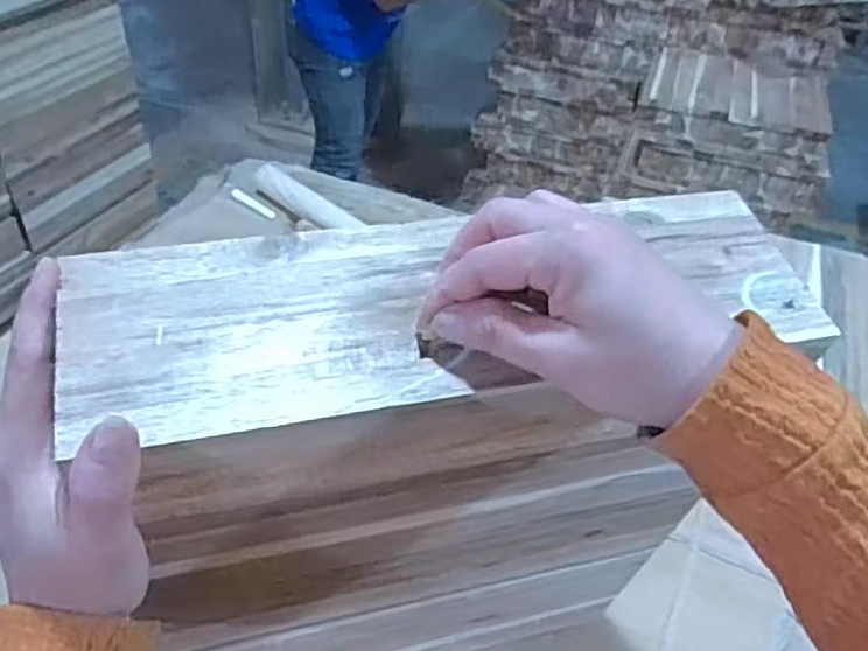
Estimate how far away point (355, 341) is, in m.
0.338
